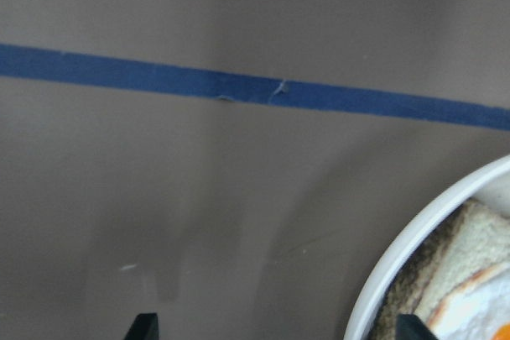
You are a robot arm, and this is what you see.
Query: Is the gripper pointing at the fried egg seen at (x=470, y=321) tightly enough, meaning within 5cm?
[A] Yes
[B] No
Result: B
Query: What forward distance along the gripper's pointing direction separates the fingertips from the fried egg seen at (x=470, y=321)?
[A] 1.6cm
[B] 8.1cm
[C] 4.7cm
[D] 2.7cm
Result: A
Query: Along the gripper's pointing direction, would the bread seen at (x=470, y=243) lie beyond a 3.4cm advance?
[A] Yes
[B] No
Result: B
Query: In your own frame, how far and which ways do you need to move to touch the plate seen at (x=494, y=190)?
[A] right 10.6cm, up 5.1cm, forward 3.1cm
[B] right 10.6cm, down 5.1cm, forward 3.1cm
[C] left 10.6cm, up 5.1cm, forward 3.1cm
[D] left 10.6cm, down 5.1cm, forward 3.1cm
Result: A
Query: On which side, left or right, of the fingers is the bread seen at (x=470, y=243)?
[A] right
[B] left
Result: A
